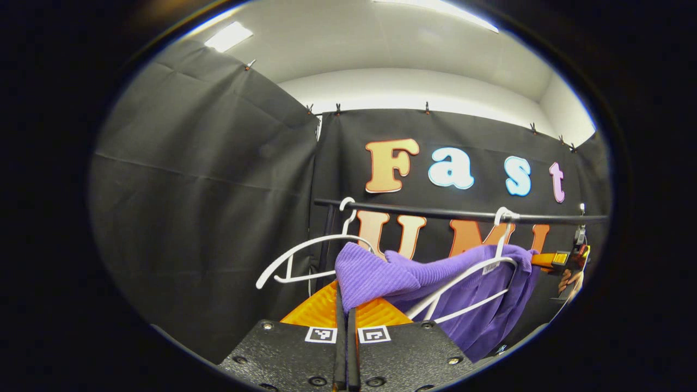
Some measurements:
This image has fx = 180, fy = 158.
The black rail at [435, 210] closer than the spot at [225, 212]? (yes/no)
Yes
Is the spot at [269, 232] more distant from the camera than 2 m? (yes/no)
No
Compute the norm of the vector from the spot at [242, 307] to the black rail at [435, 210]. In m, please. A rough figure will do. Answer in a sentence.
The vector from the spot at [242, 307] to the black rail at [435, 210] has a length of 0.79 m.
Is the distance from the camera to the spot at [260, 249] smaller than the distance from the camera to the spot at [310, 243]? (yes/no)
No
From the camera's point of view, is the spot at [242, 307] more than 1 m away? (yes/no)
No
